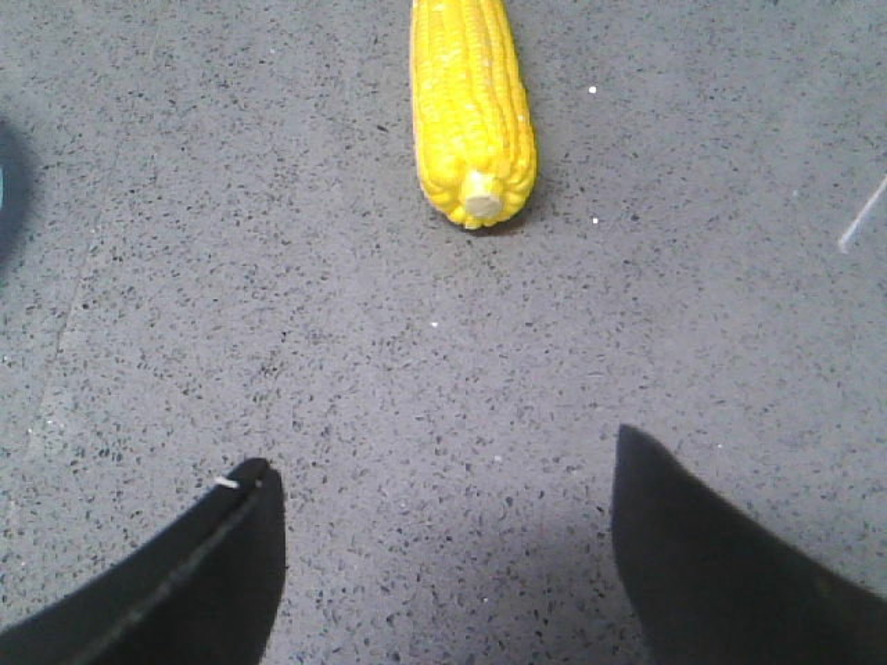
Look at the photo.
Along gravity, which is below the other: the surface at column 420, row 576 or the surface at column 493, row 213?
the surface at column 420, row 576

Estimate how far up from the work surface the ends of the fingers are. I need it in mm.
about 122 mm

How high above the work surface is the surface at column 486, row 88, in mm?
about 46 mm

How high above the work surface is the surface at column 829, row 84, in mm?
about 0 mm

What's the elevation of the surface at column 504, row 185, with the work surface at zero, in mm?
about 30 mm

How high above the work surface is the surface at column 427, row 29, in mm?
about 41 mm

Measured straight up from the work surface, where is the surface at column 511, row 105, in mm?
about 41 mm

